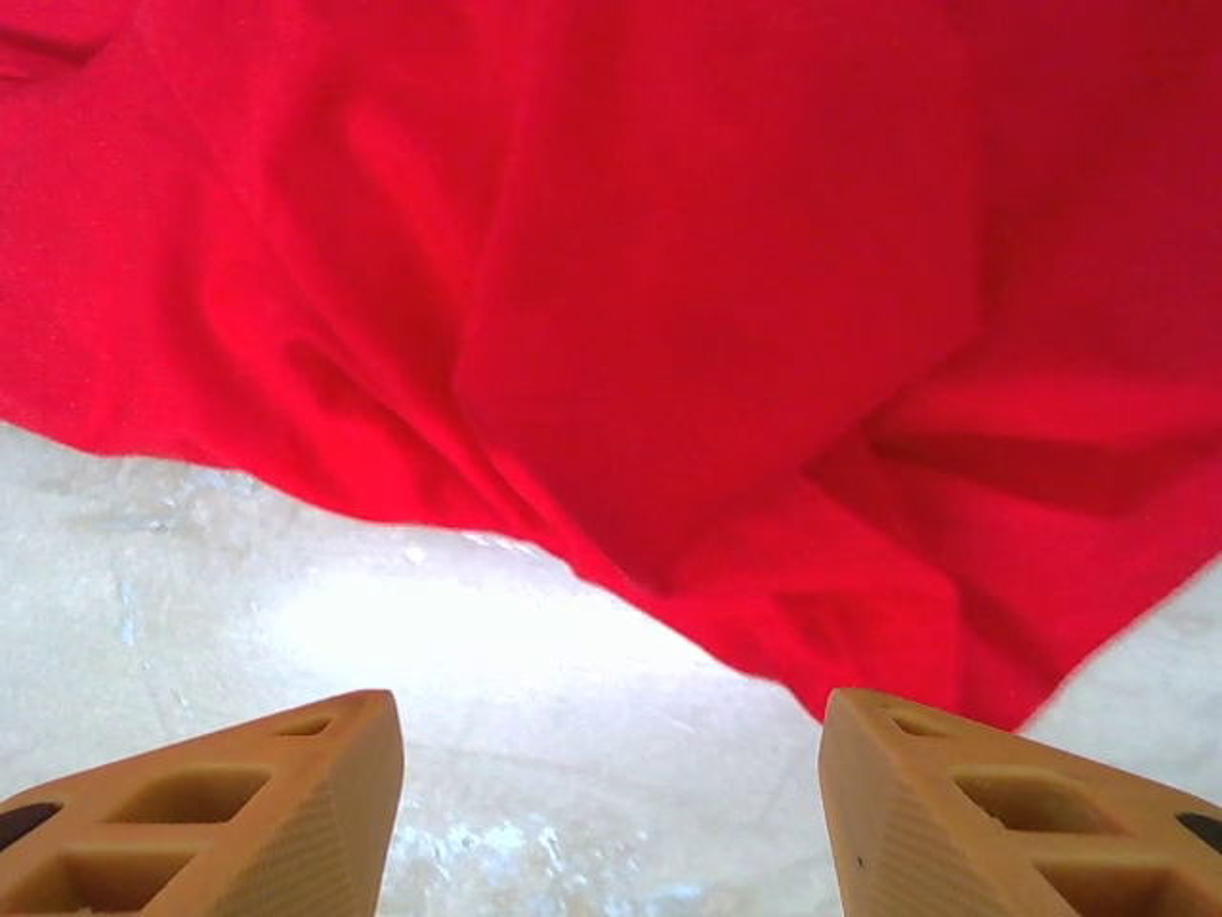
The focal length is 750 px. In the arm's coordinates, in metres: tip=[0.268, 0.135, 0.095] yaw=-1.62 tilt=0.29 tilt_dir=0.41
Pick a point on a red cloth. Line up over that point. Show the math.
Red cloth: at (358, 310)
Going straight down, the gripper lands at: (659, 530)
Offset right in the image ≈ -0.059 m
Offset up in the image ≈ 0.050 m
Image right, in the arm's axes = (cos(yaw), sin(yaw)) = (cos(-1.62), sin(-1.62)) = (-0.049, -0.999)
Image up, in the arm's axes = (-sin(yaw), cos(yaw)) = (0.999, -0.049)
Move = offset right × image right + offset up × image up = -0.059 × (-0.049, -0.999) + 0.050 × (0.999, -0.049) = (0.053, 0.056) m
Goal = tip + move = (0.268, 0.135) + (0.053, 0.056) = (0.321, 0.191) m
Distance to move = √(0.053² + 0.056²) = 0.077 m
Lined up before moving (within 0.02 m)? 0.077 ≥ 0.02, so no
